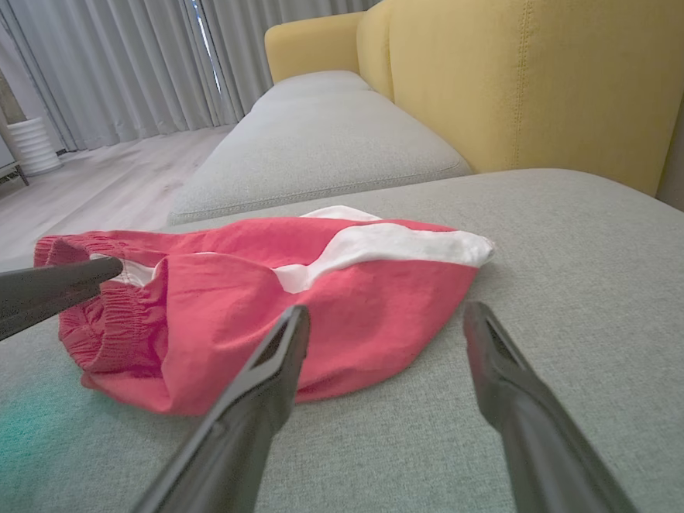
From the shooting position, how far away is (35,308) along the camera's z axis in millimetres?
186

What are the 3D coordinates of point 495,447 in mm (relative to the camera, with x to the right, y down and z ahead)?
(73, 92, 170)

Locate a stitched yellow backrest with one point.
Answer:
(543, 77)

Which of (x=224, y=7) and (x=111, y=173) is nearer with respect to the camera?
(x=111, y=173)

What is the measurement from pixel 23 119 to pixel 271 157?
3.18 metres

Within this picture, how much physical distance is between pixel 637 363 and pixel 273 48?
290.2 centimetres

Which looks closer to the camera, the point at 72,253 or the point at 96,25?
the point at 72,253

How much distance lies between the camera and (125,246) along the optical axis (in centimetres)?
27.6

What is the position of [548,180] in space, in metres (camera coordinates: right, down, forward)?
(0.248, -0.092, 0.443)

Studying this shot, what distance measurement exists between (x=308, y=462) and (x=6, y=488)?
0.16m

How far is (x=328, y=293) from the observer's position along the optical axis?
21.9 centimetres

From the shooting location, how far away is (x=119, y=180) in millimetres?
2403

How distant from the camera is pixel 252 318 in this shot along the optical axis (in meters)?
0.21

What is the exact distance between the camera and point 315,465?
0.18 m

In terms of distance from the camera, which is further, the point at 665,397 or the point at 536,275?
the point at 536,275

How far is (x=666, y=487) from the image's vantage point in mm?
139

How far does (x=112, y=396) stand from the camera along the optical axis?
21.5 cm

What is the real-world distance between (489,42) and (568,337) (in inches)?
22.05
